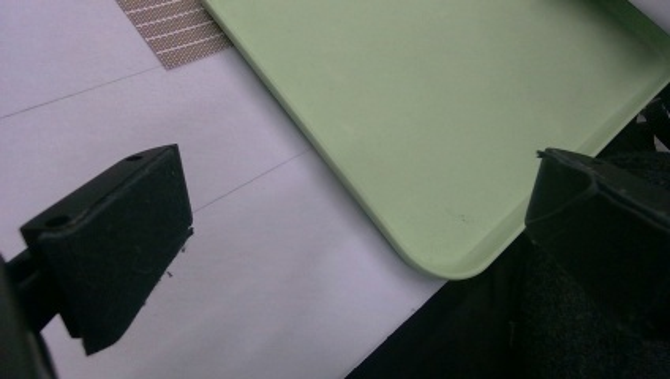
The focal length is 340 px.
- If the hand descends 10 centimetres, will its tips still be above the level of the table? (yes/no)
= no
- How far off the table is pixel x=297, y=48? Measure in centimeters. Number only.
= 0.0
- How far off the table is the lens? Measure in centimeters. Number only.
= 17.2
